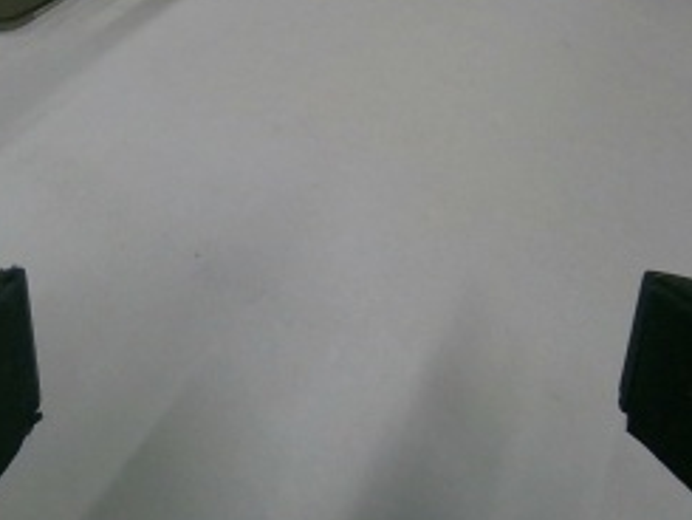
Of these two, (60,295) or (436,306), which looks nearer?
(60,295)

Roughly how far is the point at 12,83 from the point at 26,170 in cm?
3.6

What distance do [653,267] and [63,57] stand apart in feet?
0.60

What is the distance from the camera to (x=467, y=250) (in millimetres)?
168

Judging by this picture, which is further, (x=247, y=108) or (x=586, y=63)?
(x=586, y=63)

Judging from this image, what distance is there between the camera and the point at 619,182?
0.646ft

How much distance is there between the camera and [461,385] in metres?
0.14

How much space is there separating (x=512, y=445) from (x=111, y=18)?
0.576 feet

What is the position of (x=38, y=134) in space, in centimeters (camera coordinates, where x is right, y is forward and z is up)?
(-8.6, 16.1, 3.5)

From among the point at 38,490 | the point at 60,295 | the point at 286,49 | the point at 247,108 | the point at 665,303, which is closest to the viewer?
the point at 665,303

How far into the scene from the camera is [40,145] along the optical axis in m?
0.16

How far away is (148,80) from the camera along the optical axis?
182 mm

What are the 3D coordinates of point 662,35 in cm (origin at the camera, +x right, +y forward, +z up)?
(12.3, 25.4, 8.8)

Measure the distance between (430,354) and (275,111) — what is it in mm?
87

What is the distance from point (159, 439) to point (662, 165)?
174 mm

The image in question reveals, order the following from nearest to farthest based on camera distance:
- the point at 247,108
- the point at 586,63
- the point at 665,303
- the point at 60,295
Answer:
the point at 665,303, the point at 60,295, the point at 247,108, the point at 586,63

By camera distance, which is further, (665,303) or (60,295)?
(60,295)

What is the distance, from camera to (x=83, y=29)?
0.621 feet

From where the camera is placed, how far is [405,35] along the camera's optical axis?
22.1 cm

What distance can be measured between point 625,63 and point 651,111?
26mm

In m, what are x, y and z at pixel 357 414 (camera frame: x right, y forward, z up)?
(0.002, 0.135, -0.033)

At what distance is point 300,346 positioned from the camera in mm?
141

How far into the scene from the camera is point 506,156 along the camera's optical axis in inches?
7.62
